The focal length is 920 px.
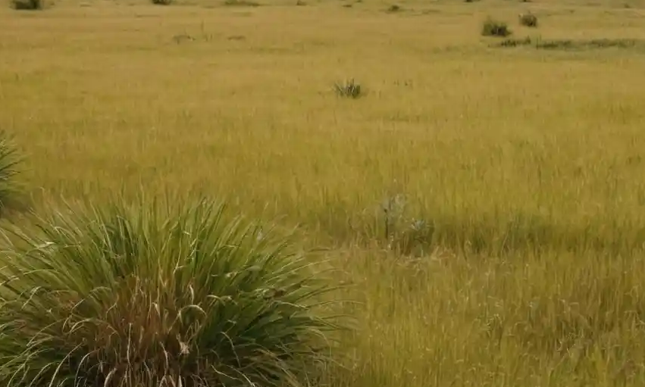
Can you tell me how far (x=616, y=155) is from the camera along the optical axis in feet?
33.8

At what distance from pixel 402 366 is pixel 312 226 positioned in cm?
314

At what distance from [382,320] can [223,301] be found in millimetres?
1283

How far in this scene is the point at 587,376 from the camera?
4453mm

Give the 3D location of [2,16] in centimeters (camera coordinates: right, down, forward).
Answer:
(-1110, -616, 3222)

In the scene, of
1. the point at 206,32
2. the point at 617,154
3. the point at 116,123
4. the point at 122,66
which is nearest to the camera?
the point at 617,154

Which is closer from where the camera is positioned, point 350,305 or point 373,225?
point 350,305

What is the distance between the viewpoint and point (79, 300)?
4212 millimetres

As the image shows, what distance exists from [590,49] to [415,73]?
755 centimetres

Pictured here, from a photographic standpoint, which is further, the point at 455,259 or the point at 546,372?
the point at 455,259

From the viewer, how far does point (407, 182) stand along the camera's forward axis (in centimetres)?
891

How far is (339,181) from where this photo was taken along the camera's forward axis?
28.9 feet

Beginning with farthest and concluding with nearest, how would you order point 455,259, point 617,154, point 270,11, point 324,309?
point 270,11, point 617,154, point 455,259, point 324,309

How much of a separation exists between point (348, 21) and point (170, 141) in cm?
2310

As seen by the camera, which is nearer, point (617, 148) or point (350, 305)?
point (350, 305)

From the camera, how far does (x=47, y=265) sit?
14.7 feet

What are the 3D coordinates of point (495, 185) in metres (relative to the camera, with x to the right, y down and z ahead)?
(1.63, -0.07, 8.60)

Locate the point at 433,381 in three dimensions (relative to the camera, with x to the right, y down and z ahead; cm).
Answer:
(51, 85, 419)

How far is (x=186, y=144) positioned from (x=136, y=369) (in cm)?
710

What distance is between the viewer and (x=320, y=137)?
11.5 m

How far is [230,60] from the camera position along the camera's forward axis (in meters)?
21.4

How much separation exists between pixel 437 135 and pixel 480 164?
78.8 inches

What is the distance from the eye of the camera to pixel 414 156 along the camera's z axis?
33.4 feet
